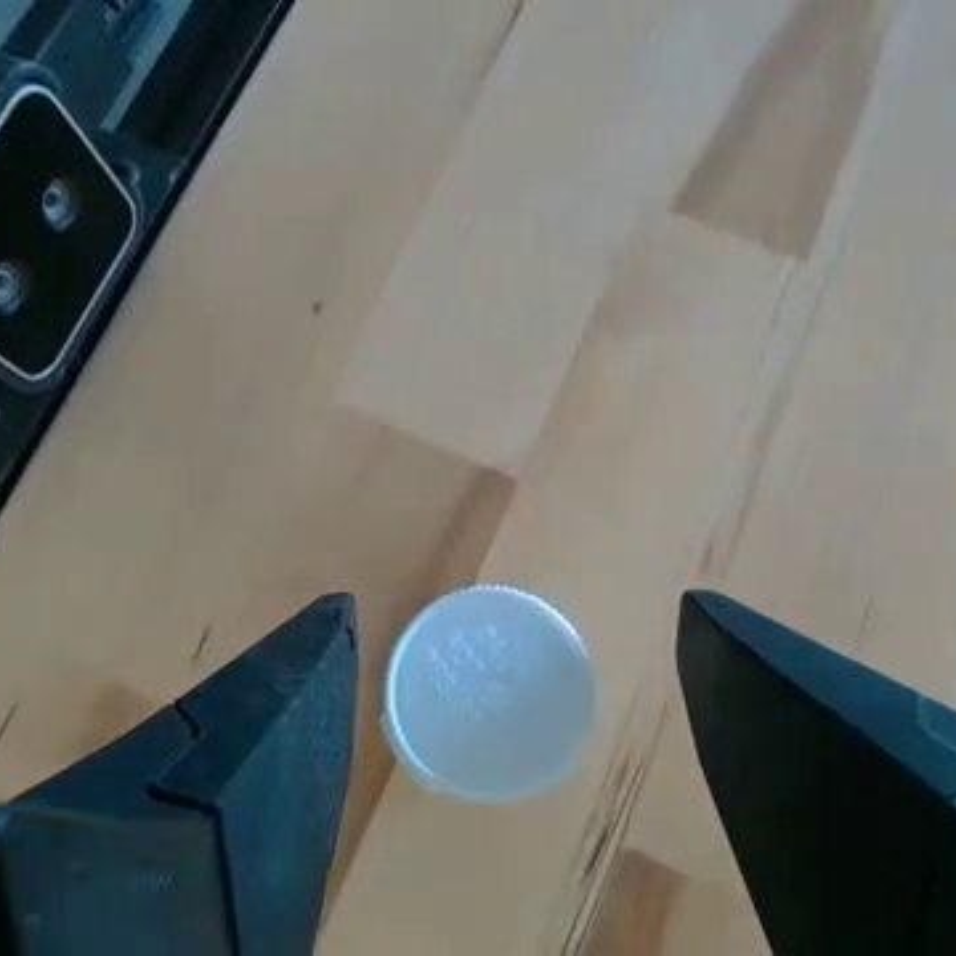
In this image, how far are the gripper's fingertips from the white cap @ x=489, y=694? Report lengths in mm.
around 10 mm

